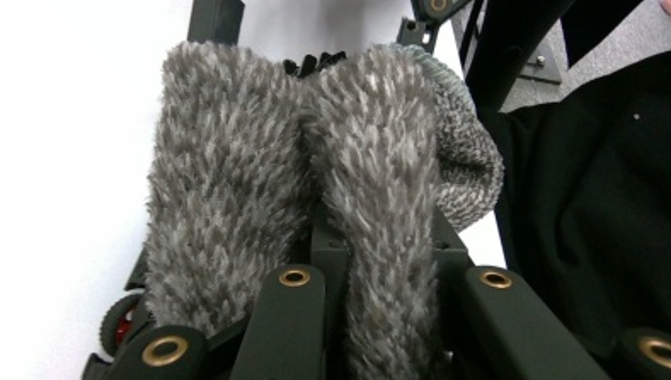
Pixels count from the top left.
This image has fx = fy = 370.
the spot at pixel column 51, row 377 depth from viewpoint (cm) ... 12.7
Euclidean distance the spot at pixel column 225, row 271 to the spot at pixel column 368, row 316 (cm) ... 3.2
range delta the spot at pixel column 145, row 188 minus the spot at pixel column 368, row 316 (cm) ... 9.5
the spot at pixel column 225, row 271 distance from lens (cm) ... 8.0
distance the spot at pixel column 440, row 94 to the spot at pixel column 145, row 188 (cm) ... 13.3
